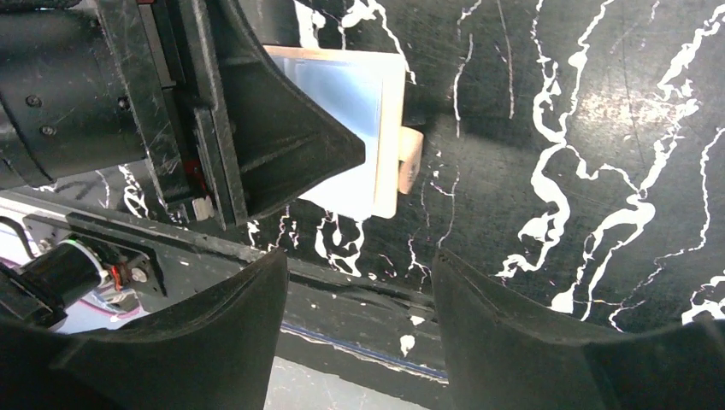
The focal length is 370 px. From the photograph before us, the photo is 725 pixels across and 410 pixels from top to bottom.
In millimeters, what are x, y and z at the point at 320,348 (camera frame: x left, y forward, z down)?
(43, 370, 140)

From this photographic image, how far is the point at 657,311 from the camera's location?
22.6cm

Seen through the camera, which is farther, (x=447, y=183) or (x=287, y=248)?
(x=287, y=248)

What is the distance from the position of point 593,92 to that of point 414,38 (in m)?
0.093

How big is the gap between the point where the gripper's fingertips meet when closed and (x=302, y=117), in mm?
67

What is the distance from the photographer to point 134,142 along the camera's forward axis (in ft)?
0.445

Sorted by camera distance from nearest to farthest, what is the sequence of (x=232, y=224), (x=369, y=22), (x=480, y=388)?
(x=480, y=388) < (x=232, y=224) < (x=369, y=22)

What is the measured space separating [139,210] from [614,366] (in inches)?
15.80

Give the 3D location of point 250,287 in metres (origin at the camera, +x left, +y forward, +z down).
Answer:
(0.031, 0.101, 0.021)

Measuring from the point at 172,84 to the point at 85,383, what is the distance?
115 millimetres

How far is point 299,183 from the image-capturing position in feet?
0.579

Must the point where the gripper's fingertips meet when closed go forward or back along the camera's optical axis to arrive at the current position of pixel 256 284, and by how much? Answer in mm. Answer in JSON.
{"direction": "back", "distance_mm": 43}

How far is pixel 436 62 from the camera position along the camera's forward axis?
196 millimetres

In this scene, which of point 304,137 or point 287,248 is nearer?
point 304,137

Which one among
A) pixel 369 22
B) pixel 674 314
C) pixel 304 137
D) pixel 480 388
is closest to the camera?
pixel 480 388

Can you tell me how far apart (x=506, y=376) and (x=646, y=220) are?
0.183 meters

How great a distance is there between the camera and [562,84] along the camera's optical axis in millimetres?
181

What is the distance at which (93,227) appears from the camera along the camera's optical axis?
0.405 meters

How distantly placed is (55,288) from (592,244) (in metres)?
0.481

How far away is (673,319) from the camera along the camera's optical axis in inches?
8.87

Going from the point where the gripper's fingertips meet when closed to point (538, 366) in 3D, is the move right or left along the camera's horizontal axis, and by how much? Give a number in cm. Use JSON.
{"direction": "right", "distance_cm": 3.0}

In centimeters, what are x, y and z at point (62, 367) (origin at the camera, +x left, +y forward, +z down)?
(3.5, 4.3, 1.9)

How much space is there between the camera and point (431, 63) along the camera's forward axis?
0.198 metres

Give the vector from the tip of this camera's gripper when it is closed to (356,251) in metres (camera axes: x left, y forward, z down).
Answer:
(0.003, 0.138, 0.014)

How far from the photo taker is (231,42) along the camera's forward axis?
0.427 feet

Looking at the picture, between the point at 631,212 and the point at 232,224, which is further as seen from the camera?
the point at 631,212

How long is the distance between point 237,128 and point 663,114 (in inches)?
7.66
